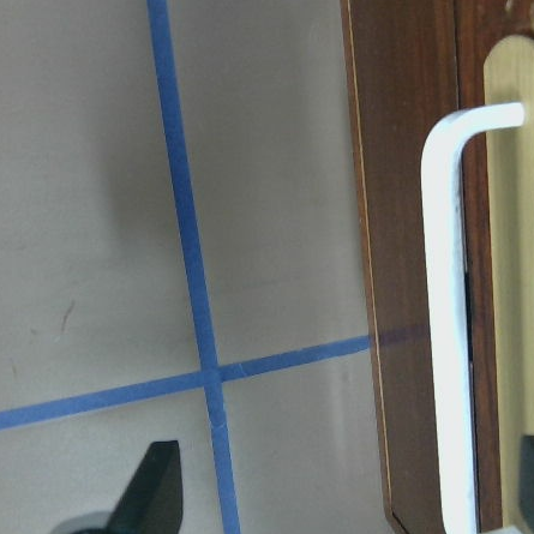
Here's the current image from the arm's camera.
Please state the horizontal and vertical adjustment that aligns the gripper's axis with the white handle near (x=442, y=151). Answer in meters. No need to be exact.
right 0.03 m; up 0.09 m
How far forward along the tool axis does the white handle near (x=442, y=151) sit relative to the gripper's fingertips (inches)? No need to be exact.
around 1 in
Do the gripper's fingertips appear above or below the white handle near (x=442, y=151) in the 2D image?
below
